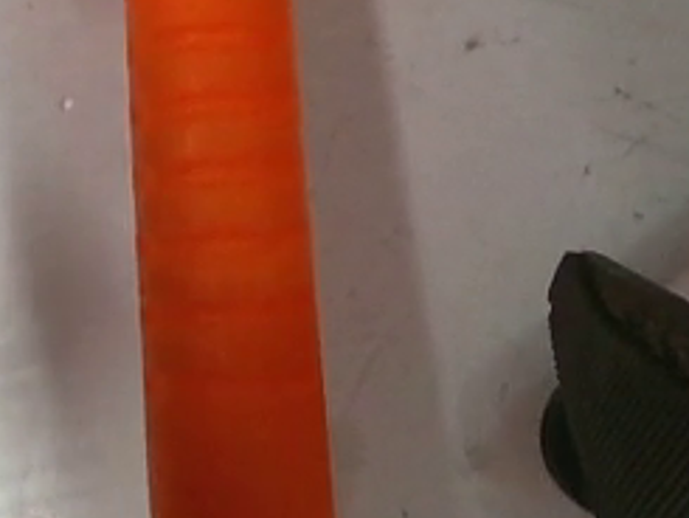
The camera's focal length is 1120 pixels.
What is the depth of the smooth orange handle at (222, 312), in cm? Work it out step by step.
Actual span: about 2.3 cm
Opposite edges: (142, 317), (316, 308)
Span in the image = sqrt((316 - 142)^2 + (317 - 308)^2) = 174 px
Distance from the camera = focal length * actual span / span in the image = 1120 * 2.3 / 174 = 14.8 cm
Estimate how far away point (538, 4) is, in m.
0.198
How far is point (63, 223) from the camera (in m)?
0.196
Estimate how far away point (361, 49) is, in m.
0.197
